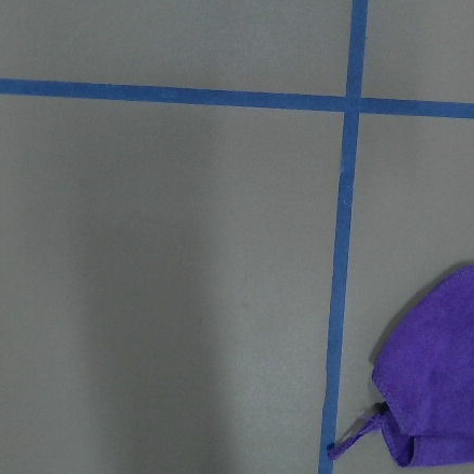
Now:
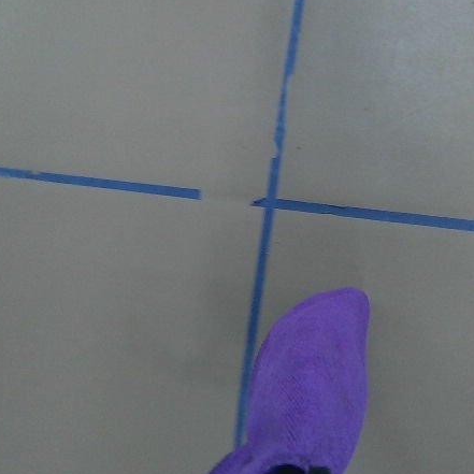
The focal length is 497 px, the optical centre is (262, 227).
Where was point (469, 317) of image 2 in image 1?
[35, 211]
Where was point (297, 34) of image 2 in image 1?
out of view
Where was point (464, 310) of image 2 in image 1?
[29, 201]
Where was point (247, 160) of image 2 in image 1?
out of view
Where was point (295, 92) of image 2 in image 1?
out of view
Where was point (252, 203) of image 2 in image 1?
out of view
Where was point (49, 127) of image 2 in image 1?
out of view
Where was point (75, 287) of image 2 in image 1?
out of view
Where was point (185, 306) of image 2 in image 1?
out of view
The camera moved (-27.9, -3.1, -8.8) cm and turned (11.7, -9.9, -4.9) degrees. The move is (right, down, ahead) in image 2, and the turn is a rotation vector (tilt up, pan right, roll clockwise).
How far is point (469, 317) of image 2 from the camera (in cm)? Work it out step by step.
In image 1: (35, 211)
Lens distortion: small
Without the rotation = (35, 211) rotated by (-11.7, 9.9, 4.9) degrees = (128, 296)
Disparity in x = 128 − 469 = -341 px
Pixels from centre = 128 − 262 = -134 px
Depth = (focal length × move right − pixels from centre × move ahead) ÷ disparity = (497 × (-27.9) − (-134) × (-8.8)) ÷ (-341) = (-13866.3 − 1179.2) ÷ (-341) = -15045.5 ÷ (-341) = 44.1 cm
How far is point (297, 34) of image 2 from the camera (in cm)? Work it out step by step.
In image 1: out of view, so can't triangulate
Depth ≈ 50.5 cm
